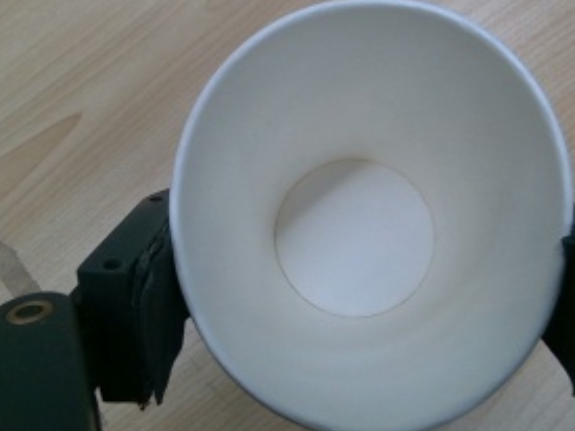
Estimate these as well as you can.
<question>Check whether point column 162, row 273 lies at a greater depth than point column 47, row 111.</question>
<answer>Nope.</answer>
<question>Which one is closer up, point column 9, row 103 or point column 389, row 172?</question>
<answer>Point column 389, row 172.</answer>
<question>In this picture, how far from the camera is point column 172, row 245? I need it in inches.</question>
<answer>Roughly 3.2 inches.</answer>
